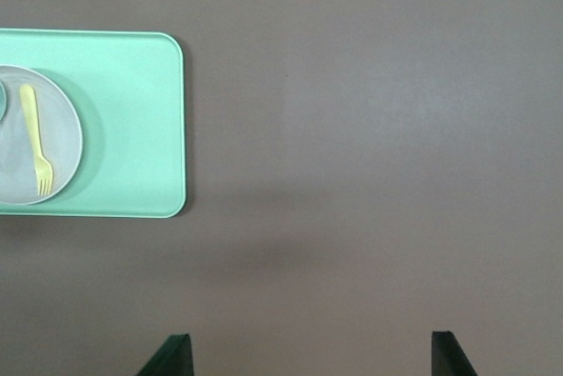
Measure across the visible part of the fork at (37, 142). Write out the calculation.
True size ~ 15.7 cm
Edges: (27, 85), (47, 193)
Size in the image = sqrt((47 - 27)**2 + (193 - 85)**2) = 110 px
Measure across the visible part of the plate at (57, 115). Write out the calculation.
True size ~ 18.2 cm
Edges: (41, 75), (41, 201)
Size in the image = 201 - 75 = 126 px
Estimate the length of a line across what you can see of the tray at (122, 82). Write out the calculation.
True size ~ 26.5 cm
Edges: (93, 32), (93, 215)
Size in the image = 215 - 32 = 183 px
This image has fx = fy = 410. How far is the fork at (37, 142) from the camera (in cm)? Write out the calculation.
Depth = focal length * true size / size in the image = 410 * 15.7 / 110 = 58.5 cm
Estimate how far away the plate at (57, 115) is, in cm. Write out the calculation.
Depth = focal length * true size / size in the image = 410 * 18.2 / 126 = 59.2 cm
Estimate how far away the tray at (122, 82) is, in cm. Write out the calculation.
Depth = focal length * true size / size in the image = 410 * 26.5 / 183 = 59.4 cm
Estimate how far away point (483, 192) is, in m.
0.60
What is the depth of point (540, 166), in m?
0.60
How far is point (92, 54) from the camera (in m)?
0.58
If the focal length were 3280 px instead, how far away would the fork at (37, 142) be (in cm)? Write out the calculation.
Depth = focal length * true size / size in the image = 3280 * 15.7 / 110 = 468.1 cm
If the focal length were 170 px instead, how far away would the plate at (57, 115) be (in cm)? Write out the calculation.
Depth = focal length * true size / size in the image = 170 * 18.2 / 126 = 24.6 cm
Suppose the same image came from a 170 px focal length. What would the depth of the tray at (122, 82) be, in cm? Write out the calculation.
Depth = focal length * true size / size in the image = 170 * 26.5 / 183 = 24.6 cm
